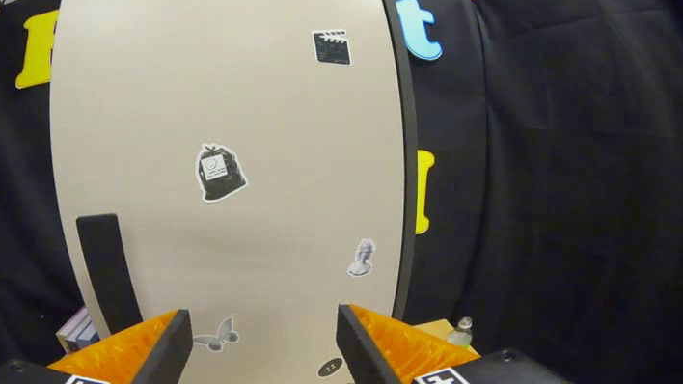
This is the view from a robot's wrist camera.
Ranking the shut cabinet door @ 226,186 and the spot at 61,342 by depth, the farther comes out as the spot at 61,342.
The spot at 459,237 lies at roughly 119.5 cm from the camera.
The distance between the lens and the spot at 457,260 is 122.1 cm.
